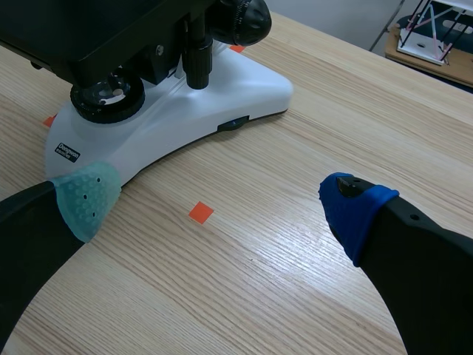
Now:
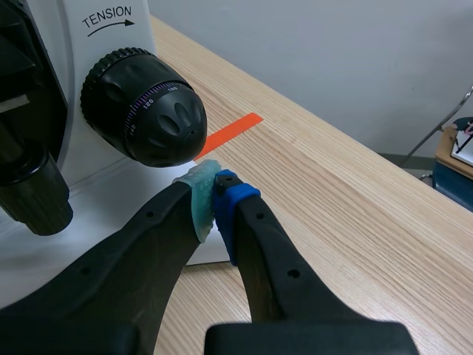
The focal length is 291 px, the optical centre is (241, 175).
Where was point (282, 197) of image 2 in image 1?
[293, 78]
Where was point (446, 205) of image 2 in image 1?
[396, 69]
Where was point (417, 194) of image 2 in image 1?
[378, 64]
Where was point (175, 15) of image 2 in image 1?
out of view
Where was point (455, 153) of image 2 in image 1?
[400, 47]
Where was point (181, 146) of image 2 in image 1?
[264, 27]
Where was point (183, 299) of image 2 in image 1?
[255, 139]
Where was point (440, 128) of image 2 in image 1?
[386, 30]
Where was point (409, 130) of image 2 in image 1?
[360, 37]
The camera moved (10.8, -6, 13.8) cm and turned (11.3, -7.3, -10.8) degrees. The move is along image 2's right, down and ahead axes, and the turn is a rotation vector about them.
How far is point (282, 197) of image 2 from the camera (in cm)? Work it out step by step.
In image 1: (293, 78)
Lens distortion: small
With the camera's turn undone = (293, 78) rotated by (-11.3, 7.3, 10.8) degrees = (341, 151)
Parallax in x = 341 - 282 = 59 px
Pixels from centre = 341 - 241 = 100 px
Depth = (focal length × move right - pixels from centre × move ahead) / parallax = (291 × 10.8 - 100 × 13.8) / 59 = (3142.8 - 1380) / 59 = 1762.8 / 59 = 29.9 cm
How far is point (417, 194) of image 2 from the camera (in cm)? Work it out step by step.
In image 1: (378, 64)
Lens distortion: small
With the camera's turn undone = (378, 64) rotated by (-11.3, 7.3, 10.8) degrees = (433, 151)
Parallax in y = 151 - 194 = -43 px
Pixels from centre = 151 - 175 = -24 px
Depth = (focal length × move down - pixels from centre × move ahead) / parallax = (291 × (-6) - (-24) × 13.8) / (-43) = (-1746 - (-331.2)) / (-43) = -1414.8 / (-43) = 32.9 cm
